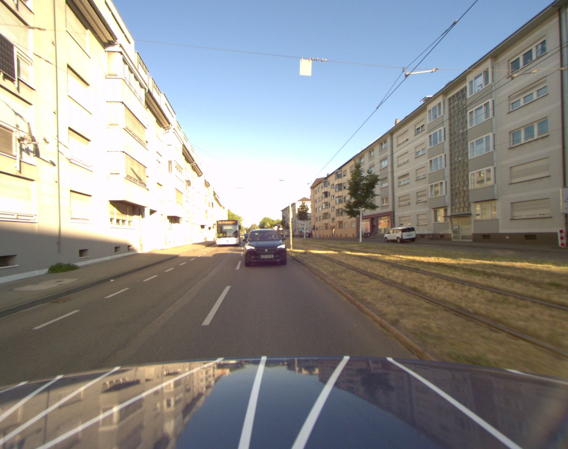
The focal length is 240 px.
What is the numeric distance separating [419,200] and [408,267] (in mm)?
25887

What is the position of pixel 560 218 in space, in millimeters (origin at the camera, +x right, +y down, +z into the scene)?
(17837, -326, 17492)

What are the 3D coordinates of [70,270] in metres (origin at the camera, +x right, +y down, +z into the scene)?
(-8.44, 1.82, 8.86)

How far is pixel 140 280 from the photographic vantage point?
8.45 m

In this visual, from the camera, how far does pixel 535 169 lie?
1907 centimetres

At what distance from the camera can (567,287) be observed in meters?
5.96

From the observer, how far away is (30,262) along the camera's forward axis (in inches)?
302

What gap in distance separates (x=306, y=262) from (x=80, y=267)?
1015 centimetres

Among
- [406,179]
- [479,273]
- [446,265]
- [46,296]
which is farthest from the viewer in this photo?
[406,179]

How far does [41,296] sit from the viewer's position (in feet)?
19.2

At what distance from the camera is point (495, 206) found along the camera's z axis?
2327cm

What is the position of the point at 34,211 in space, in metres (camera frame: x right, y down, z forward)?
(-8.85, -0.47, 7.94)

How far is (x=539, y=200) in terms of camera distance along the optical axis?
18.8 metres

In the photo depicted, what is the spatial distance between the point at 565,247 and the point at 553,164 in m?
5.84

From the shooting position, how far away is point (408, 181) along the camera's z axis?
33.4 meters

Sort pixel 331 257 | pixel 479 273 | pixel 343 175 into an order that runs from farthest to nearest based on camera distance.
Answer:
1. pixel 343 175
2. pixel 331 257
3. pixel 479 273

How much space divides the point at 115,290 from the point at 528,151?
26797 millimetres

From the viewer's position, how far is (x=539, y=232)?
734 inches

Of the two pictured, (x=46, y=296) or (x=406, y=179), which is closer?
(x=46, y=296)

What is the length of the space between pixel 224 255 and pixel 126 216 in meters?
6.74

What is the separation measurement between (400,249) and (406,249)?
0.50 m

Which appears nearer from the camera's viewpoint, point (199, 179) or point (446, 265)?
point (446, 265)

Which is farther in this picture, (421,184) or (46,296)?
(421,184)
